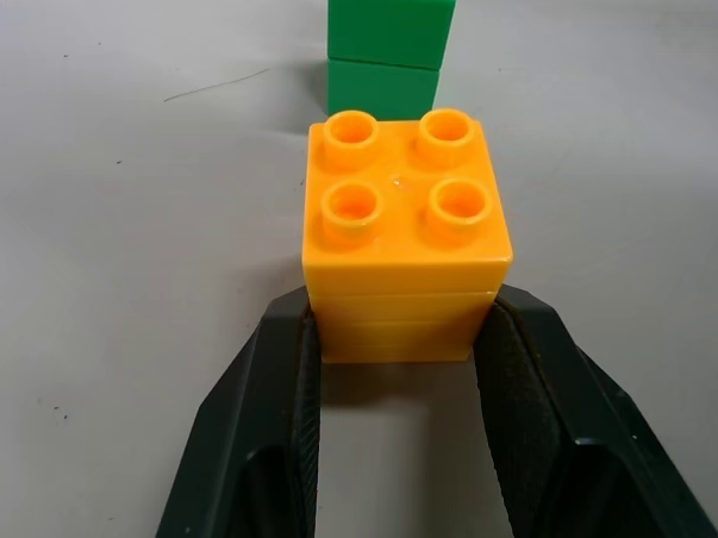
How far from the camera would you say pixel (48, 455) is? about 8.2 cm
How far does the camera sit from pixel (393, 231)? about 7.6 cm
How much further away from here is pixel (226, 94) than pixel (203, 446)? about 7.7 cm
